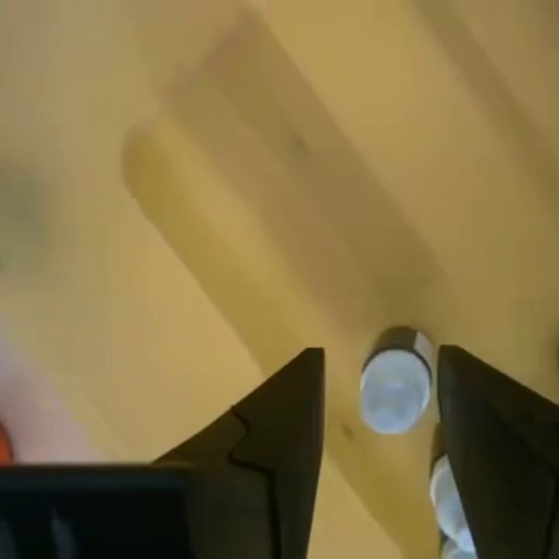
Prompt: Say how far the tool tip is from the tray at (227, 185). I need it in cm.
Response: 8.3cm

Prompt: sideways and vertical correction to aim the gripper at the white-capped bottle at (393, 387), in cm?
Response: 0.3cm to the right; 1.0cm down

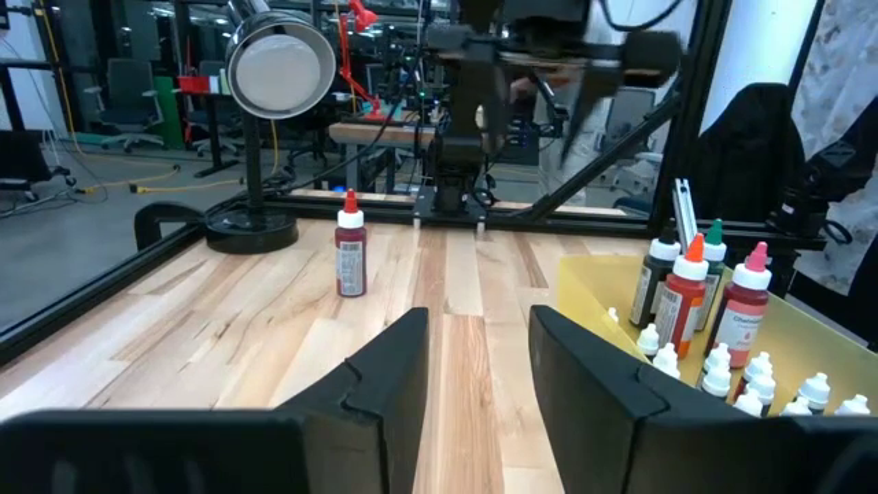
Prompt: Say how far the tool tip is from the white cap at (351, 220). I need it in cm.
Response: 38.8cm

